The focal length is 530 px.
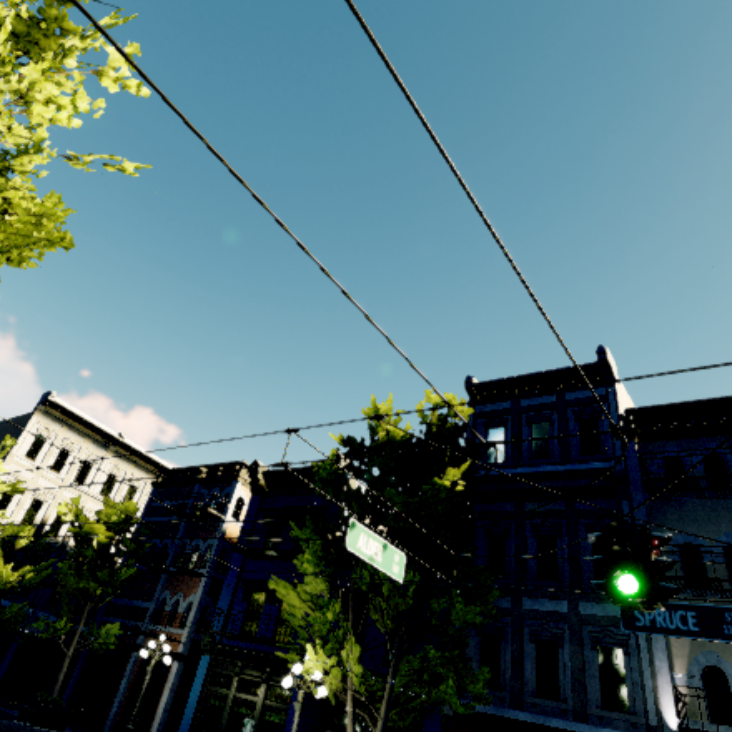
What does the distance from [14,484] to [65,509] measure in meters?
2.55

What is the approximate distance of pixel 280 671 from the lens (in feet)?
65.0

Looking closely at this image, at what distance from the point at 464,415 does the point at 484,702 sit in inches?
280

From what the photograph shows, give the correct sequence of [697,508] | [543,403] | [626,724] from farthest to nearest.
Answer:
[543,403] → [697,508] → [626,724]

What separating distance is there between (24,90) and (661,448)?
59.7ft

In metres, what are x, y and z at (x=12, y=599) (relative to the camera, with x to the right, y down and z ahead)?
(-18.12, 11.74, 26.90)

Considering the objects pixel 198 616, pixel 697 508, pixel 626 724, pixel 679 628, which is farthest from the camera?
pixel 198 616

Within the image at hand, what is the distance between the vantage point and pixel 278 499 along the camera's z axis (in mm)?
24704

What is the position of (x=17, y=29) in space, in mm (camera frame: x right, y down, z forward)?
(-4676, -4517, 6300)

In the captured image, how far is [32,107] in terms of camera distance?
19.9 ft

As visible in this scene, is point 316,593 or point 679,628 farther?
point 316,593

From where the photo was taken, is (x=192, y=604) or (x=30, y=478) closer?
(x=192, y=604)

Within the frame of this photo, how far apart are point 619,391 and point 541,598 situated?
23.8ft

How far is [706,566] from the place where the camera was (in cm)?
1519

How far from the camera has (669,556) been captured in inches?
619

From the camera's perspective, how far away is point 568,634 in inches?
630

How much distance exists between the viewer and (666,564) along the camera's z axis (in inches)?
281

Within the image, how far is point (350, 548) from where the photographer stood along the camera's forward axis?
868 centimetres

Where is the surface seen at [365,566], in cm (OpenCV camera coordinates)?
(-13, 512, 1457)

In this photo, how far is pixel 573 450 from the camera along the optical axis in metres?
18.7

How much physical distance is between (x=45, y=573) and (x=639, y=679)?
20.0 m

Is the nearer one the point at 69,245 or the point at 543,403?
the point at 69,245

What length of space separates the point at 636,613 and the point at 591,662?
732 centimetres
